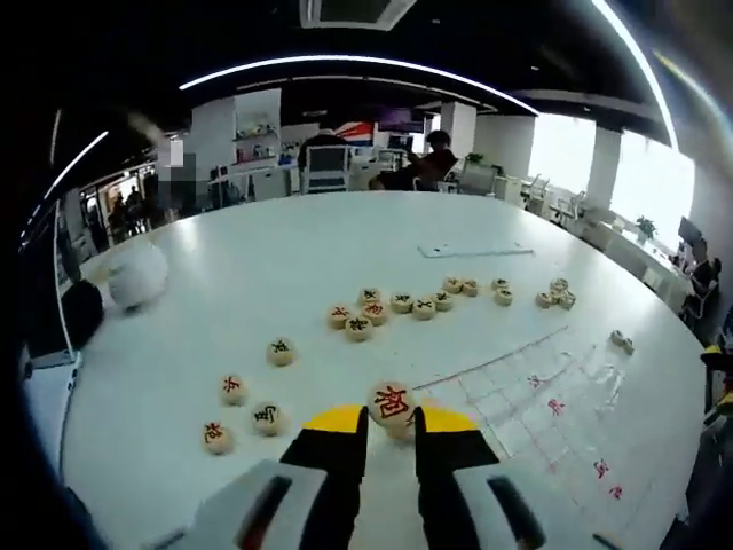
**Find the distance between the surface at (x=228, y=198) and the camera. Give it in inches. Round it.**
121in.

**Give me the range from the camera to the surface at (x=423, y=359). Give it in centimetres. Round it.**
22cm.

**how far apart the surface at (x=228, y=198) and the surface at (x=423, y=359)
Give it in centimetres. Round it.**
416cm.

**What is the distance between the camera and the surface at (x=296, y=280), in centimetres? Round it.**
33cm.

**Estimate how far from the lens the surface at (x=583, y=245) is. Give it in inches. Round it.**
24in.

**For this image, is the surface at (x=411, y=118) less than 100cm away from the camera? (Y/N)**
N.

